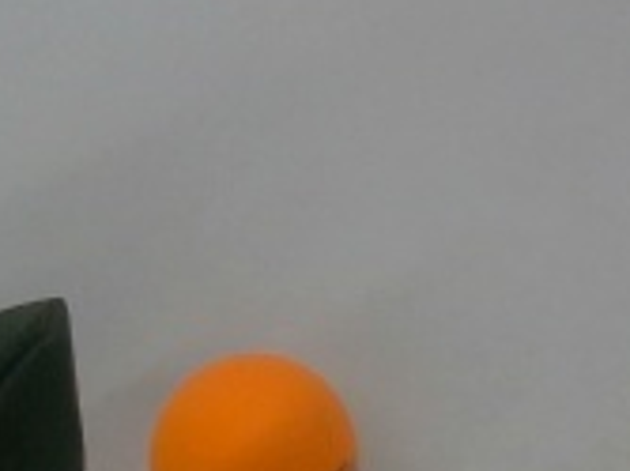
> Depth to pixel 133,423, please. Answer in cm.
about 18.1 centimeters
> Which of pixel 239,344 and pixel 416,103 is the camera farther from?
pixel 416,103
> Pixel 171,220: more than 10 centimeters from the lens or not? Answer yes or no.
yes
> Camera distance of pixel 605,461, in cm?
about 18.8 centimeters
